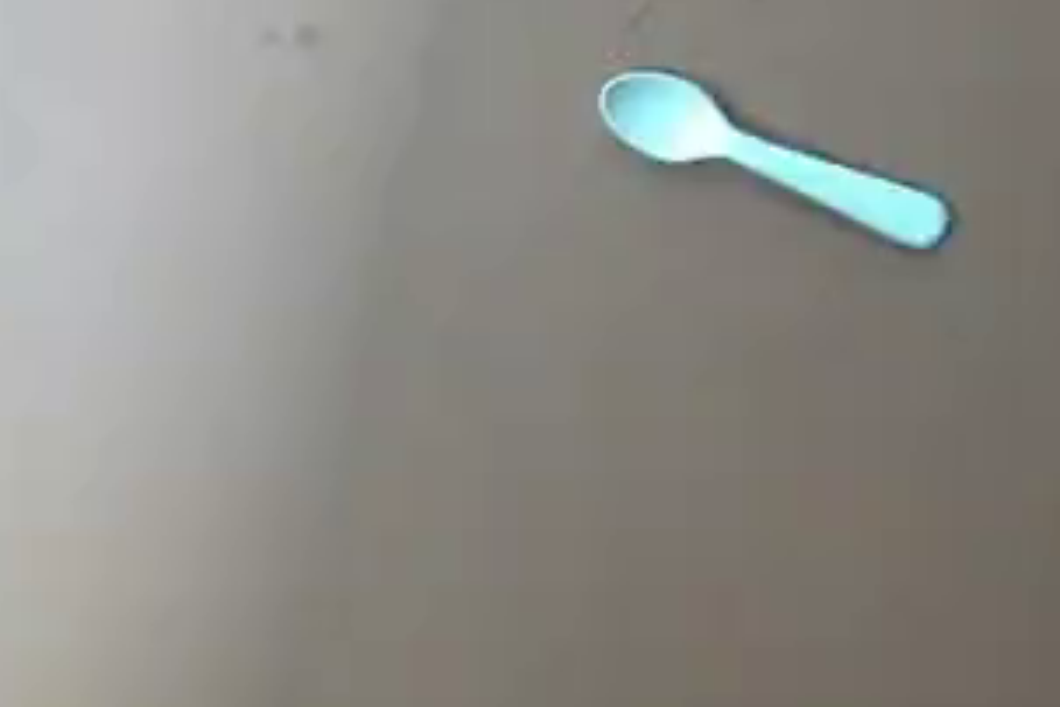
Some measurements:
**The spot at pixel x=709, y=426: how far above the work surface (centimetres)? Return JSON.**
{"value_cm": 0.0}

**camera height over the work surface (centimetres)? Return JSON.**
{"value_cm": 56.1}

